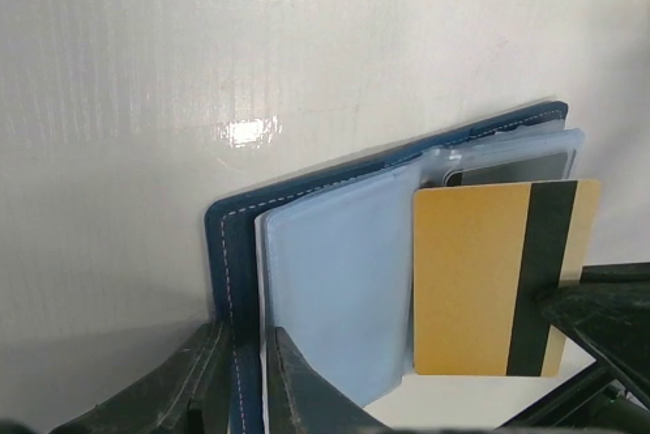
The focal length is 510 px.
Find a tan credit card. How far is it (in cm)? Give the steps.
Pixel: (495, 245)
Endpoints: (414, 278), (578, 278)
Span in pixels = 578 - 414 = 164 px
Actual span: about 5.6 cm
Depth = focal length * actual span / span in pixels = 510 * 5.6 / 164 = 17.4 cm
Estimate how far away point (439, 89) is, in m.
0.16
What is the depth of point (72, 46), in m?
0.10
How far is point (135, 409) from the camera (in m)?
0.08
